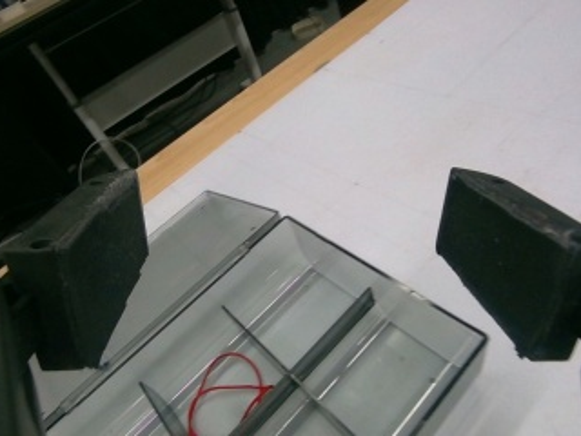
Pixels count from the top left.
The vector from the hinged lid near (187, 246) to the grey dividers near (315, 349) has a length of 13.9 cm.
From where the picture was taken, pixel (358, 108) is about 34.8 cm away.
Looking through the camera, the hinged lid near (187, 246) is about 30.5 cm away.
The camera is separated from the grey dividers near (315, 349) by 21.5 cm.
